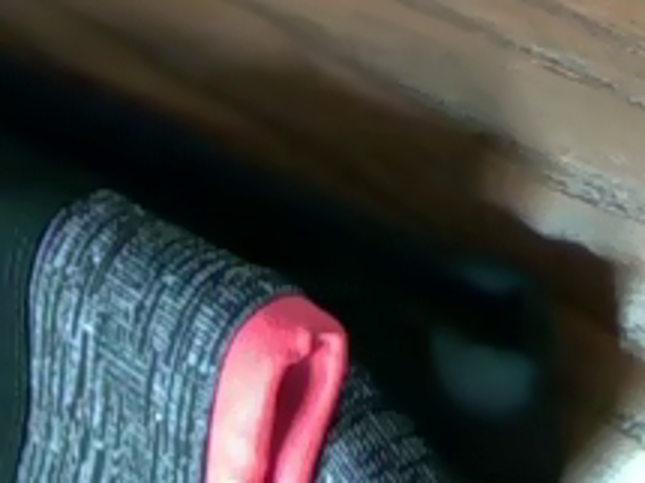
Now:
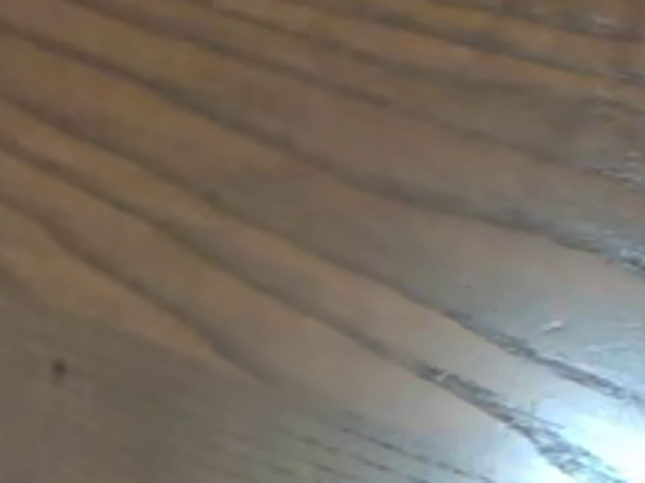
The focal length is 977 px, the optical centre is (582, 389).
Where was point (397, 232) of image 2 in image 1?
[597, 247]
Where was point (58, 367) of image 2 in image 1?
hidden
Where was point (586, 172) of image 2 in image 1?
out of view
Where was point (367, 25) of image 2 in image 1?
out of view
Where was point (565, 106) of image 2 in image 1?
out of view
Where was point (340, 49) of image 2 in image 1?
[557, 14]
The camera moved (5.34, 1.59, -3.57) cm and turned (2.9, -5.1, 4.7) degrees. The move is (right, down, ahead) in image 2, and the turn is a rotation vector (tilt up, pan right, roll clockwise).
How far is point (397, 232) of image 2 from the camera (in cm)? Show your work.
Same point in image 1: (597, 247)
Lens distortion: small
With the camera's turn undone = (597, 247) rotated by (-2.9, 5.1, -4.7) degrees = (674, 292)
Shift in x = 674 − 397 = 277 px
Pixels from centre = 674 − 582 = 92 px
Depth = (focal length × move right − pixels from centre × move ahead) ÷ shift = (977 × 5.34 − 92 × (-3.57)) ÷ 277 = (5217.18 − (-328.44)) ÷ 277 = 5545.62 ÷ 277 = 20.0 cm
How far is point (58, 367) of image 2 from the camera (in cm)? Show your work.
Same point in image 1: hidden, so can't triangulate
Depth ≈ 24.9 cm
